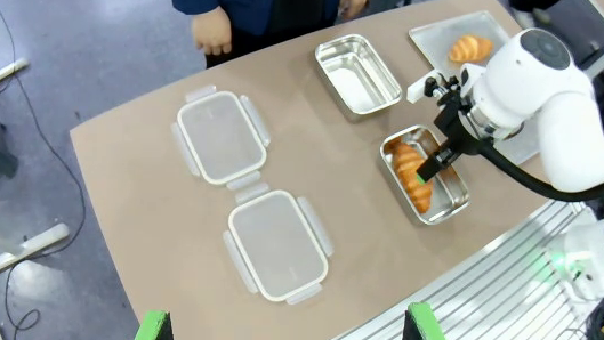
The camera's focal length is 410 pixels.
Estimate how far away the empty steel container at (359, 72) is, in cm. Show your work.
True span ≈ 18.2 cm
Edge pixels: (334, 39), (380, 110)
Apparent span = √((380 - 334)² + (110 - 39)²) = 85 px
Distance from the camera = focal length · true span / apparent span = 410 · 18.2 / 85 = 87.8 cm
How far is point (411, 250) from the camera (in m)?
0.76
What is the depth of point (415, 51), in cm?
91.5
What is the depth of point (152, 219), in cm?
73.3
